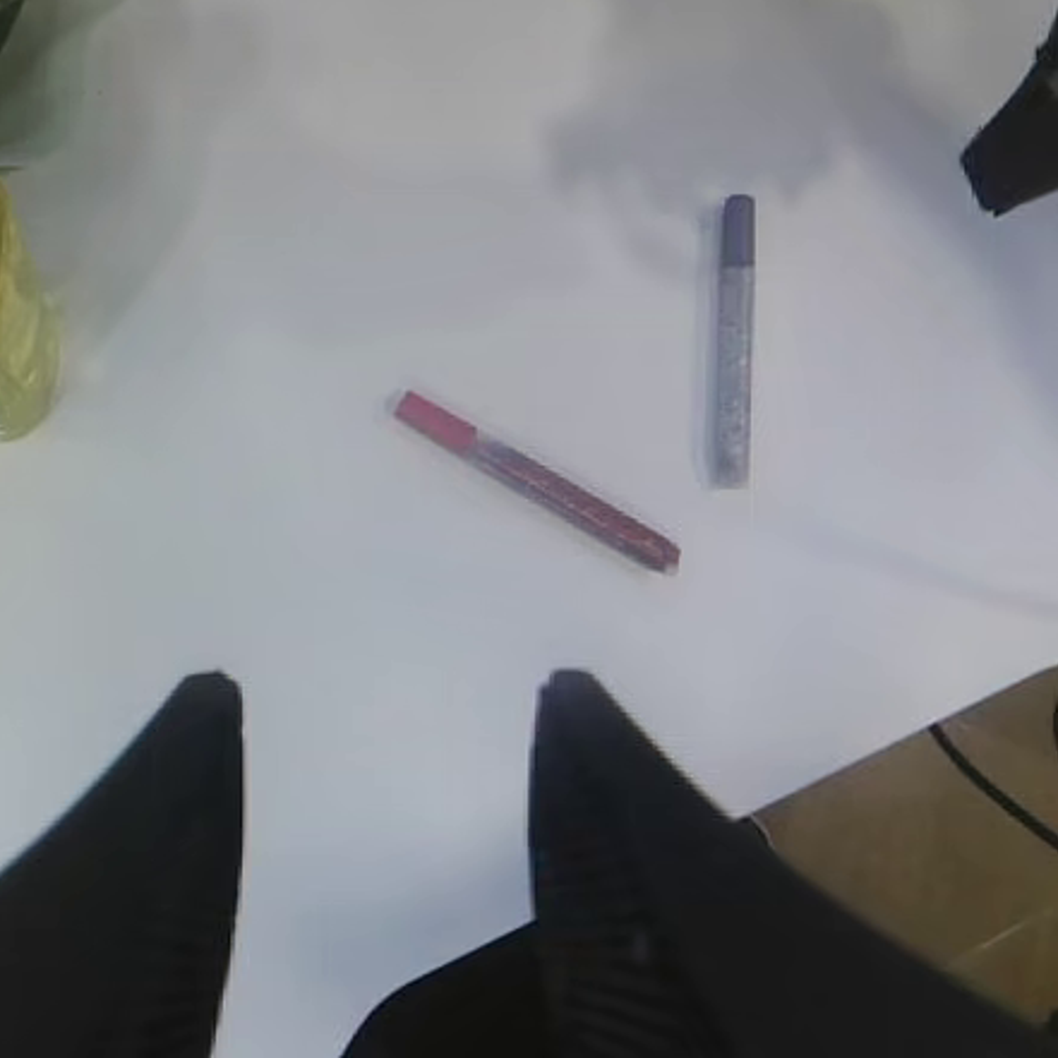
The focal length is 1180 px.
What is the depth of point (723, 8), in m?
0.550
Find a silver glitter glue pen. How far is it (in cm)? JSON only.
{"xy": [737, 236], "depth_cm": 51.4}
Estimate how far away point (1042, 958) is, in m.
1.314
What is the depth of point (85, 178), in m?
0.486
